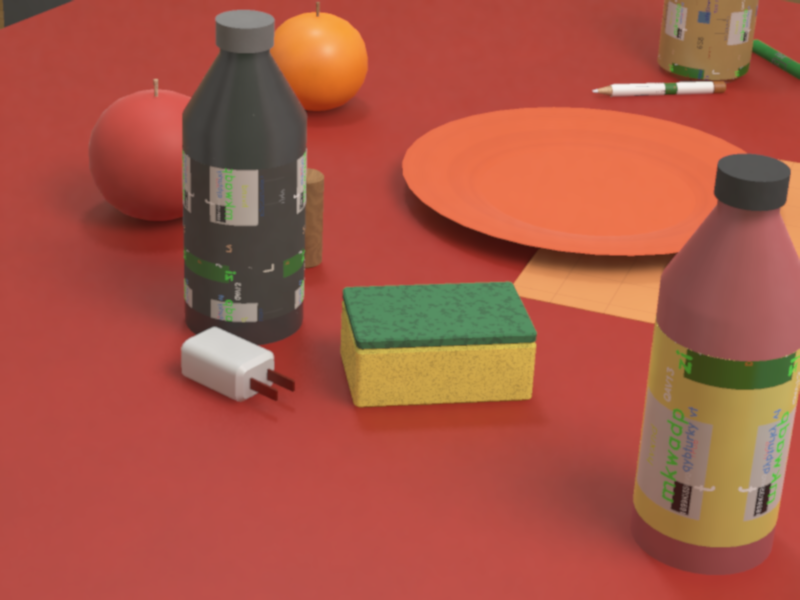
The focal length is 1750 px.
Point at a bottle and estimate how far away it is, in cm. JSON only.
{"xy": [722, 381], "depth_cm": 72.7}
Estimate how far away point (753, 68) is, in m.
1.38
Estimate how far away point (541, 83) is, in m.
1.33
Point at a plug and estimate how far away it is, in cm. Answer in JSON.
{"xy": [232, 366], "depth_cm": 87.8}
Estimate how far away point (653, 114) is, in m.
1.28
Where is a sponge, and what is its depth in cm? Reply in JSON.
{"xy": [437, 344], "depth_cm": 87.5}
